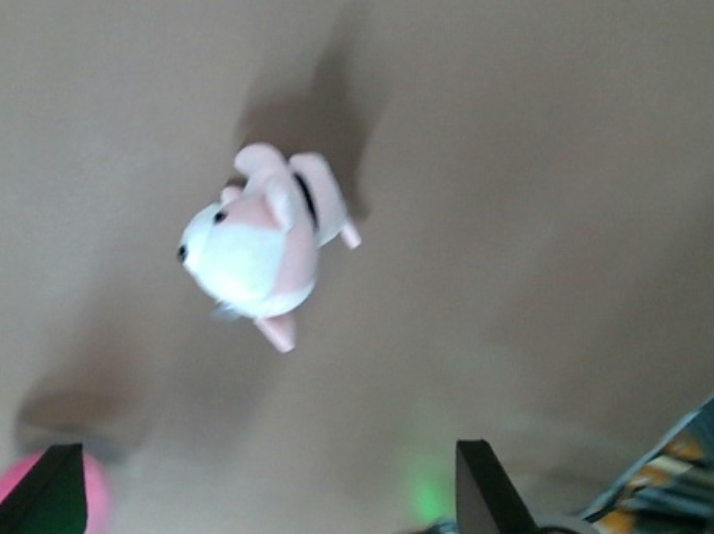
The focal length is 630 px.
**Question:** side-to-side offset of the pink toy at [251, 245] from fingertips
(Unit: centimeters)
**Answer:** 3.3 centimeters left, more or less.

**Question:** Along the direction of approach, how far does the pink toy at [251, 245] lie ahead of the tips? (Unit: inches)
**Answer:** Around 13.2 inches to go.

